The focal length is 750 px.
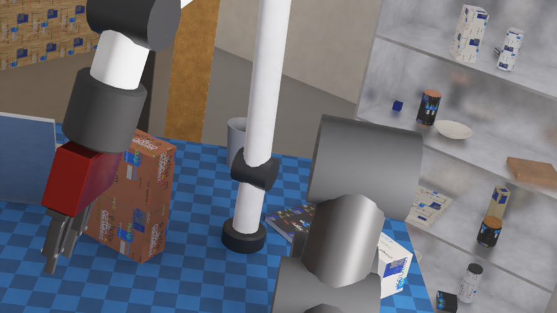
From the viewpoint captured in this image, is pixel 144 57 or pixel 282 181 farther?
pixel 282 181

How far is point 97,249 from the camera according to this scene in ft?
4.178

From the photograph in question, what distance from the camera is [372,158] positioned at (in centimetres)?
82.6

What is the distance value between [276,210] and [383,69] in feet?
4.456

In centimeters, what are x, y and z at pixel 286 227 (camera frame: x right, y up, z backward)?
(1.5, -13.5, -141.6)

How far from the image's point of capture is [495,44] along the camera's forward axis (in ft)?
8.654

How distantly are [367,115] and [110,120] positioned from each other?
81.40 inches

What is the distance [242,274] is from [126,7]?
69.9 cm

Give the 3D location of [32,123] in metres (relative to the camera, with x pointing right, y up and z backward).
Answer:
(-0.401, 0.054, -1.212)

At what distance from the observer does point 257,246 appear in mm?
1337

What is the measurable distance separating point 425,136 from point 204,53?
0.852 m

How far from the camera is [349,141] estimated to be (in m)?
0.830

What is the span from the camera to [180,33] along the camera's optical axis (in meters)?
2.697

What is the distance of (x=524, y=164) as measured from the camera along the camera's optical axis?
249.6 cm

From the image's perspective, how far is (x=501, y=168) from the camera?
2486mm

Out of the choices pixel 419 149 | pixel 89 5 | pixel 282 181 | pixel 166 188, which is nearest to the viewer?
pixel 89 5

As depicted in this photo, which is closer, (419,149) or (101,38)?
(101,38)

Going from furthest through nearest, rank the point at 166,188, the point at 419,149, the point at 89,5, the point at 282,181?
the point at 282,181 → the point at 166,188 → the point at 419,149 → the point at 89,5

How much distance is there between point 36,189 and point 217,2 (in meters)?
1.466

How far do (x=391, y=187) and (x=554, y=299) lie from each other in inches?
73.84

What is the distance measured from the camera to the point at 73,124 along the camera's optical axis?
2.330 ft

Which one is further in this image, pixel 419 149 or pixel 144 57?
pixel 419 149

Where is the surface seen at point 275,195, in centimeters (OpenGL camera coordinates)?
(-0.7, -8.1, -155.0)
